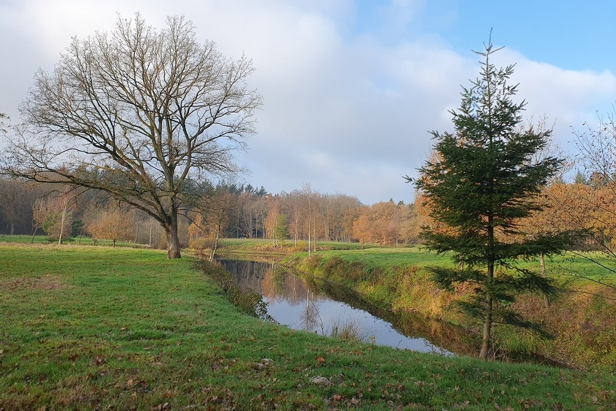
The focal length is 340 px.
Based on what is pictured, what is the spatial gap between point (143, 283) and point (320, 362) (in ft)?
35.4

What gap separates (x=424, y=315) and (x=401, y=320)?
3.92 ft

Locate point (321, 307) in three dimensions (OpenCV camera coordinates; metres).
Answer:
(0.78, 6.02, 19.89)

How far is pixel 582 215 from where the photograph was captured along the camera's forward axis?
909cm

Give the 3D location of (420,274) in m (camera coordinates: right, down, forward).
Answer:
(6.58, 4.04, 19.75)

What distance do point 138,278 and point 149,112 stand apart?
11862mm

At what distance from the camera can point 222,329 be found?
8.57m

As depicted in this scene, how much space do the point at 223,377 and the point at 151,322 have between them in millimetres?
4135

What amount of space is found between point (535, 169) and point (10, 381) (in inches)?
431

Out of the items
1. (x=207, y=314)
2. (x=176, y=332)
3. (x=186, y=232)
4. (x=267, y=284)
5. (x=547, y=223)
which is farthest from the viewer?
(x=186, y=232)

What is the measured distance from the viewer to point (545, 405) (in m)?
5.30

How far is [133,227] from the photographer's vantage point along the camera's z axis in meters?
51.7

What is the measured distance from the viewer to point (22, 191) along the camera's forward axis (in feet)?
197

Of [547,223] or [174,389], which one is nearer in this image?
[174,389]

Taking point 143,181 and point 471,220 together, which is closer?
point 471,220

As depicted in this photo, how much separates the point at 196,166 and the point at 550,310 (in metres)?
21.4

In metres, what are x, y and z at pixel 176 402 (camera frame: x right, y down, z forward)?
(-1.73, 2.59, 4.45)

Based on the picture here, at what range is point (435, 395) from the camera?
17.7ft

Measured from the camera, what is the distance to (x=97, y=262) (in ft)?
66.2

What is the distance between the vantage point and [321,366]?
6.44 meters

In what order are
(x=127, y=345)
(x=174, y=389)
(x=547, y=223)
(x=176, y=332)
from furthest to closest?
(x=547, y=223) > (x=176, y=332) > (x=127, y=345) > (x=174, y=389)

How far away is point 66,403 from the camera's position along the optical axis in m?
4.16

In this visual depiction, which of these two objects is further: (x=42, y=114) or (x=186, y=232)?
(x=186, y=232)
